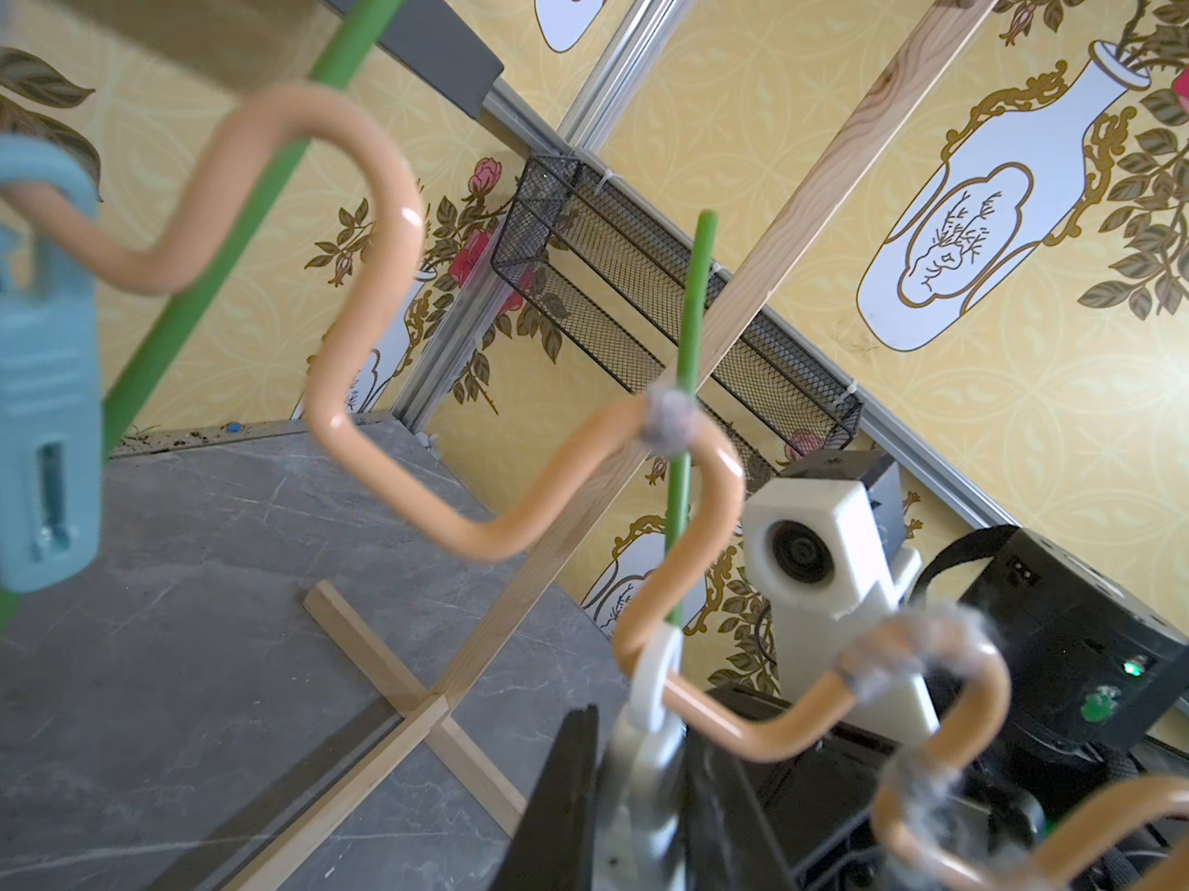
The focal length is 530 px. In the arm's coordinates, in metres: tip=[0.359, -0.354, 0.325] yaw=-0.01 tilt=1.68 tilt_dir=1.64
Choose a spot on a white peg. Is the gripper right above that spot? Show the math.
White peg: at (643, 813)
Spot straight below the gripper: (631, 741)
Offset right in the picture ≈ -0.002 m
Offset up in the picture ≈ -0.016 m
Picture right, in the arm's axes = (cos(yaw), sin(yaw)) = (cos(-0.01), sin(-0.01)) = (1.000, -0.010)
Picture up, in the arm's axes = (-sin(yaw), cos(yaw)) = (0.010, 1.000)
Move = offset right × picture right + offset up × picture up = -0.002 × (1.000, -0.010) + (-0.016) × (0.010, 1.000) = (-0.002, -0.016) m
Goal = tip + move = (0.359, -0.354) + (-0.002, -0.016) = (0.357, -0.370) m
Length of the move = √((-0.002)² + (-0.016)²) = 0.016 m
Lined up (within 0.02 m)? 0.016 < 0.02, so yes
